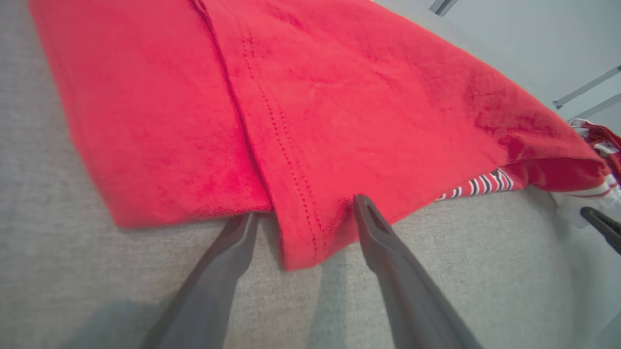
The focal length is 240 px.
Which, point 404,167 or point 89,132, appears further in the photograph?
point 404,167

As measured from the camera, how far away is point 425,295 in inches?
2.43

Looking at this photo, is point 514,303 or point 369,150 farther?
point 514,303

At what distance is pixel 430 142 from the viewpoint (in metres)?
0.153

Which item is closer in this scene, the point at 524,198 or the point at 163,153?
the point at 163,153

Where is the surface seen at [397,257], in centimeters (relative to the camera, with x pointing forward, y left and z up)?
(7.3, -2.6, -2.2)

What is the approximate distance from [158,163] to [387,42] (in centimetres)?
15.0

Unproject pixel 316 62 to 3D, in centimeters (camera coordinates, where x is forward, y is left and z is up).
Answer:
(13.2, -0.3, 6.8)

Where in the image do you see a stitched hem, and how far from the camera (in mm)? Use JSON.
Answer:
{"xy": [300, 233], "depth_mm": 97}

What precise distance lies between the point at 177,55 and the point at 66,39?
1.51 inches

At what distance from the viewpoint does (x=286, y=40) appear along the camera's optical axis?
126 mm

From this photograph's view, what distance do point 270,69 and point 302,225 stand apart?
0.079 m

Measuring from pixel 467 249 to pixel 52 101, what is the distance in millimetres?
228

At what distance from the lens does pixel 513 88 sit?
0.542 feet

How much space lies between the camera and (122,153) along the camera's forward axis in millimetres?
82

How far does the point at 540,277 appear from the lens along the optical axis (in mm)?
202

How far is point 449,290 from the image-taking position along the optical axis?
0.466 feet

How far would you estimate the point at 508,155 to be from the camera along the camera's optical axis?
0.187 meters
